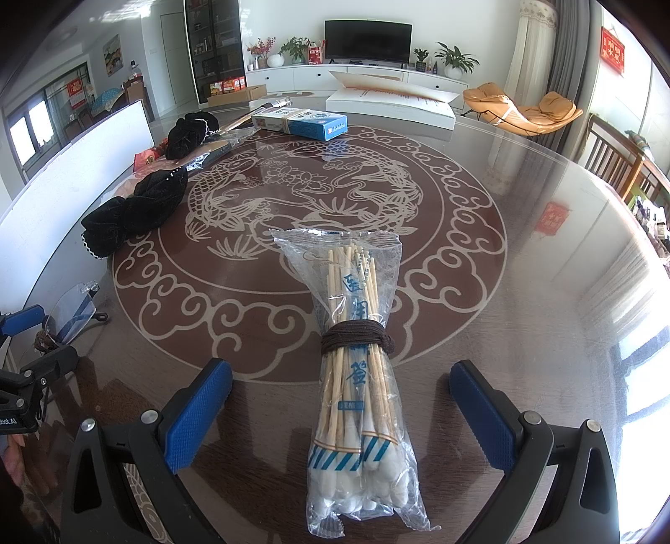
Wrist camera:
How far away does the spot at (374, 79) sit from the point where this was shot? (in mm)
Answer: 336 mm, roughly.
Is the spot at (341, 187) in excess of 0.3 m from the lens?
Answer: Nope
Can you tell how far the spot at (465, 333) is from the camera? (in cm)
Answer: The spot at (465, 333) sits about 12.5 cm away.
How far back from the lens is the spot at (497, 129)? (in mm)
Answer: 369 mm, roughly.
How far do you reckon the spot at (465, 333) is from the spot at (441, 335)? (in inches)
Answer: roughly 0.6 in
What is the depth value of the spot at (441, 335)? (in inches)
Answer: The camera is 4.9 in from the spot at (441, 335).
